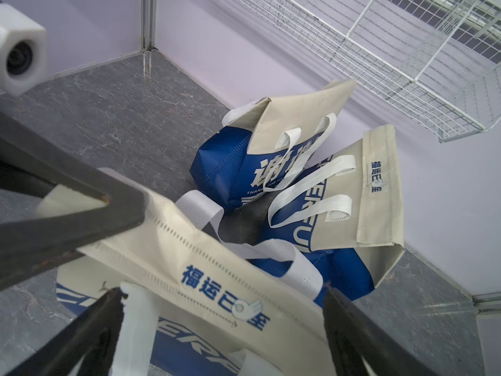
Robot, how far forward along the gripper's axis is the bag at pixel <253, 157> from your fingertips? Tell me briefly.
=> Looks like 20.9 cm.
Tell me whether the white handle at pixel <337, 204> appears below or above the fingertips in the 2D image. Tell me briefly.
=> In the 2D image, the white handle at pixel <337, 204> is above the fingertips.
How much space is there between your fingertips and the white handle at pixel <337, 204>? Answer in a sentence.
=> That's about 20.2 cm.
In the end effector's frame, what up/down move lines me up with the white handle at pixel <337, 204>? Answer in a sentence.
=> You'd move 4.2 cm down.
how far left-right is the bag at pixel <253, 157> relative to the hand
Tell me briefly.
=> 4.3 cm right or so.
